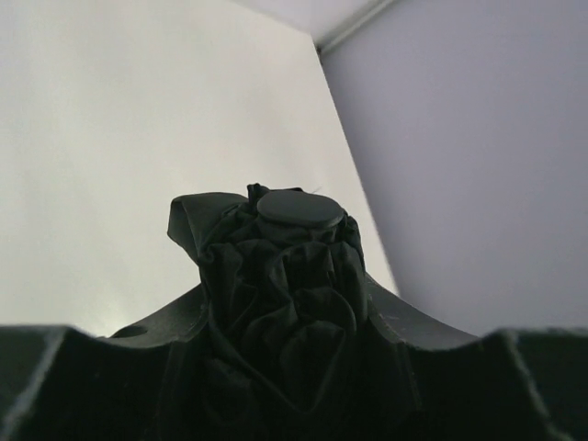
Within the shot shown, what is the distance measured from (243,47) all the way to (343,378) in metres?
0.682

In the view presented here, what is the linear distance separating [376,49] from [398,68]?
7.7 cm

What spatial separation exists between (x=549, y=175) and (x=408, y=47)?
0.398 metres

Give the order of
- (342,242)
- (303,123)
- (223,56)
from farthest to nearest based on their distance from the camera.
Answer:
(303,123)
(223,56)
(342,242)

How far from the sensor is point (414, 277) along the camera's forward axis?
0.851m

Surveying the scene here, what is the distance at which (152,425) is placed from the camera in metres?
0.063

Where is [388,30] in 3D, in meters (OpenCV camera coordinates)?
(0.209, -0.443, 0.818)

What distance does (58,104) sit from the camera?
0.389 metres

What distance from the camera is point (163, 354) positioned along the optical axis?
6.0 cm

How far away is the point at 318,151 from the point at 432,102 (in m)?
0.282

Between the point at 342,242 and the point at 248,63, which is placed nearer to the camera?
the point at 342,242

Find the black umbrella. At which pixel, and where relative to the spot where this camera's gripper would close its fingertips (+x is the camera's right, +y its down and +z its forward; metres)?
(286, 266), offset (-0.001, -0.006, -0.056)

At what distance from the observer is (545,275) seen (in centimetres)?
68.2

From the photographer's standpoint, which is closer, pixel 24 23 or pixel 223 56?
pixel 24 23

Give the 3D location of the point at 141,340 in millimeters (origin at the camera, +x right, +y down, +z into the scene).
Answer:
(-30, 22, 68)

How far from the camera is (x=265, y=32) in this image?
714 millimetres

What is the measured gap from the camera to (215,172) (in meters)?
0.520

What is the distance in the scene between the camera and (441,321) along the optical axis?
825 mm
